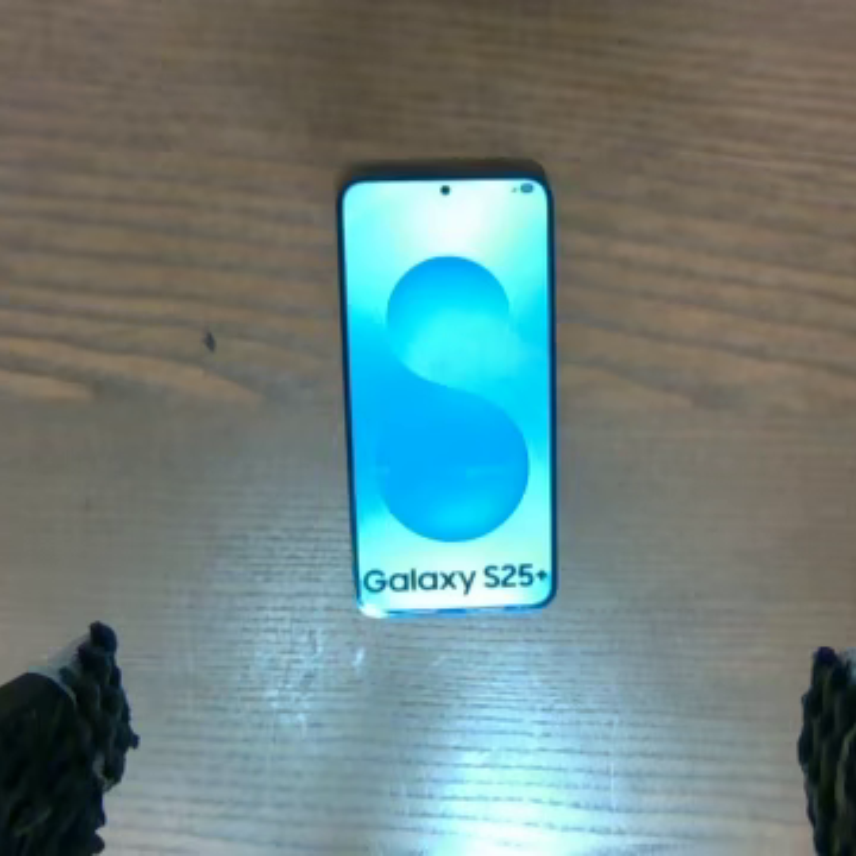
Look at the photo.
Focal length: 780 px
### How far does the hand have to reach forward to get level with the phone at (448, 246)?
19.8cm

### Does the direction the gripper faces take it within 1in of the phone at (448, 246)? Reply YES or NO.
YES

